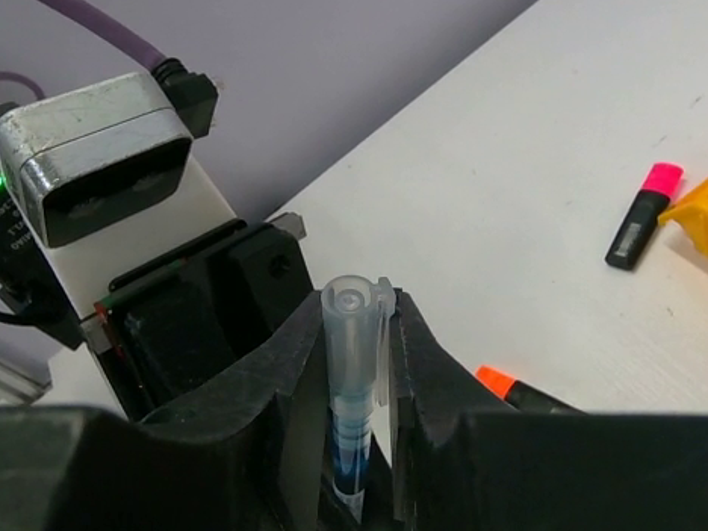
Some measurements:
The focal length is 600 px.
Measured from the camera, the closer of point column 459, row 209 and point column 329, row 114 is point column 459, row 209.
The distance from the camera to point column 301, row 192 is 74.5 centimeters.
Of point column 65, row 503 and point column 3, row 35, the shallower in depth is point column 65, row 503.
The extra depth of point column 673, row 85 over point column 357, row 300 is 43.5 centimeters.
